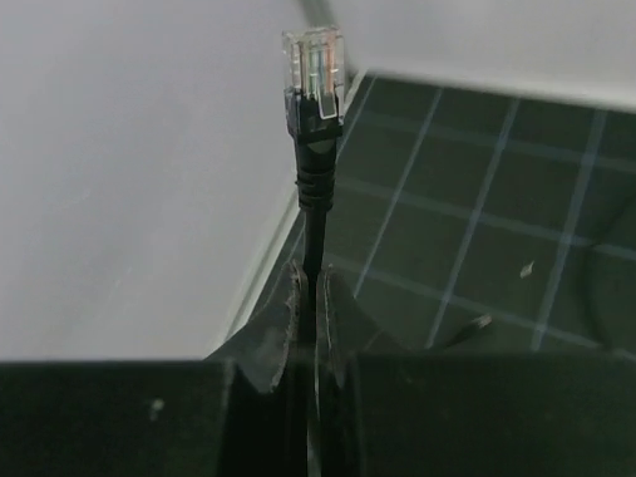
Report the depth value at the point at column 457, row 457.
=> The distance between the camera and the point at column 457, row 457 comes out to 1.2 in.
How far does the camera sit from the point at column 99, row 295?
=> The depth of the point at column 99, row 295 is 19.4 in.
distance from camera to the point at column 530, row 298?
=> From the lens, the point at column 530, row 298 is about 21.8 in away.
Tell me the distance from the camera to the point at column 508, row 427.
=> The z-distance from the camera to the point at column 508, row 427 is 1.2 in.
